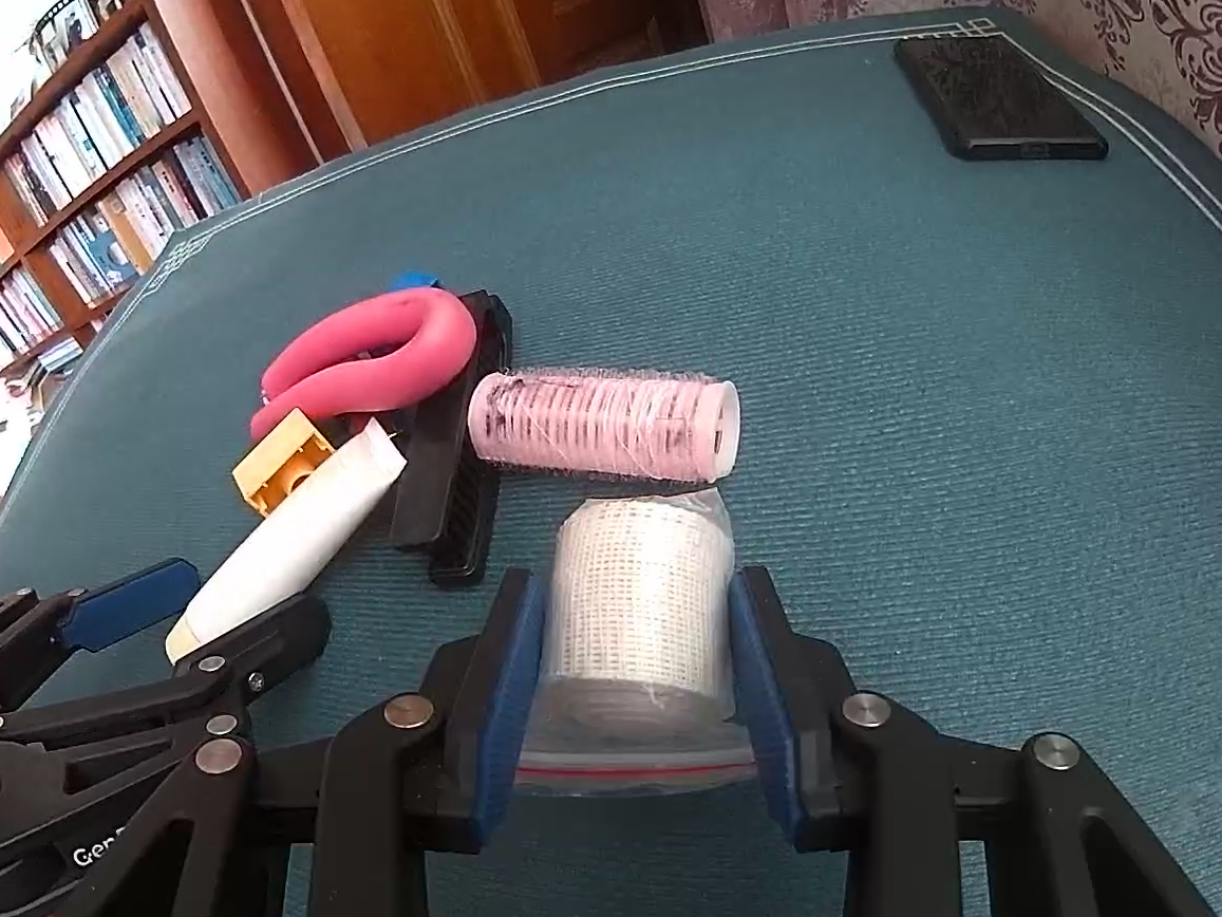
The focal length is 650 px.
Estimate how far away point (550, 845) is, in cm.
11.3
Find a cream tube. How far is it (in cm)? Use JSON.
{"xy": [284, 553], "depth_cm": 15.8}
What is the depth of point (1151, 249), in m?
0.169
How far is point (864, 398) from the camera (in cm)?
16.6
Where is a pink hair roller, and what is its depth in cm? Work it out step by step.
Location: (584, 424)
Edge pixels: (468, 418), (739, 431)
Size in the image = √((739 − 468)² + (431 − 418)²) = 271 px
True size ≈ 7.2 cm
Depth = focal length × true size / size in the image = 650 × 7.2 / 271 = 17.3 cm
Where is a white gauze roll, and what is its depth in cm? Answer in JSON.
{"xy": [637, 623], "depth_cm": 10.4}
